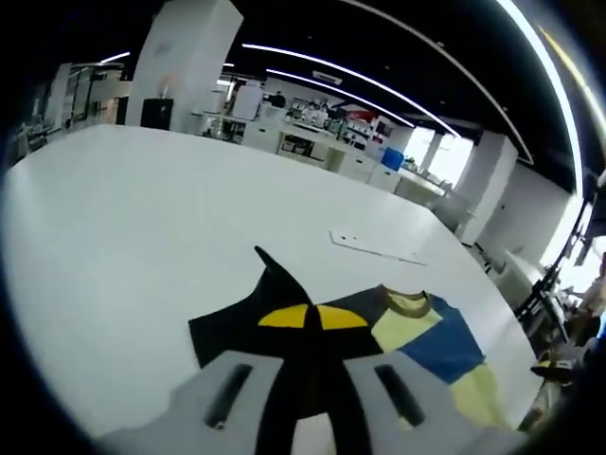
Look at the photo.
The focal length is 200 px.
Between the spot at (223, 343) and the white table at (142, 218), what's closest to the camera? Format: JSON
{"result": "spot at (223, 343)"}
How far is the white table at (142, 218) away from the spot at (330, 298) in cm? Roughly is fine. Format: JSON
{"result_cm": 38}
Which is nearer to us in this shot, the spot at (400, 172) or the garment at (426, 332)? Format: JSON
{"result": "garment at (426, 332)"}
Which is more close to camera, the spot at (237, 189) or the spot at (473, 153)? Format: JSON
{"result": "spot at (237, 189)"}
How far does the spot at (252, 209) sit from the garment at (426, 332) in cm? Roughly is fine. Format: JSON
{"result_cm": 44}
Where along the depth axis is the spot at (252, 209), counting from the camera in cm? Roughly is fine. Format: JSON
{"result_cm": 44}
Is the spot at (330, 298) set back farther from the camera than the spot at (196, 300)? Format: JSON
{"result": true}
